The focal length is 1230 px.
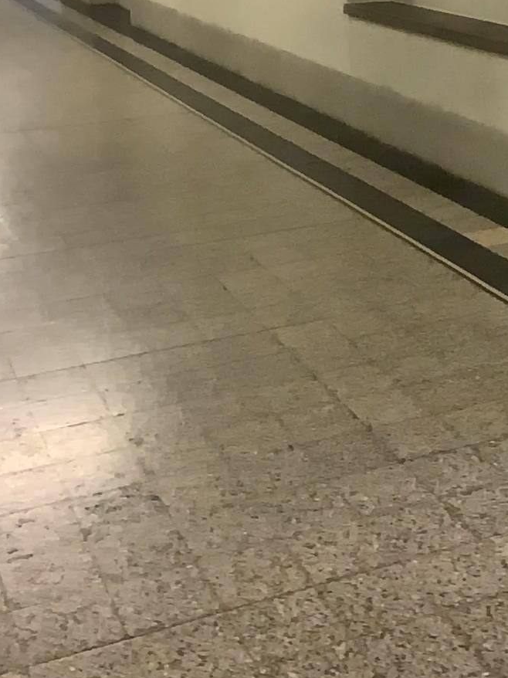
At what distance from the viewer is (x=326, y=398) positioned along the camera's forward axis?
3.55 meters

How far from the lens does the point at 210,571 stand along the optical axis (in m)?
2.76

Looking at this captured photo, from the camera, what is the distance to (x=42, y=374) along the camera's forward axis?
3.79 metres

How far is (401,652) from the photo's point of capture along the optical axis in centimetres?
246

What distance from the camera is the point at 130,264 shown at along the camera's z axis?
15.2 feet

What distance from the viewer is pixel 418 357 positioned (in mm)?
3772

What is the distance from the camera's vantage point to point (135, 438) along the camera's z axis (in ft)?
11.1

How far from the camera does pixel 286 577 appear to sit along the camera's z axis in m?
2.72

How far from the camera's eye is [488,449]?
10.5 ft
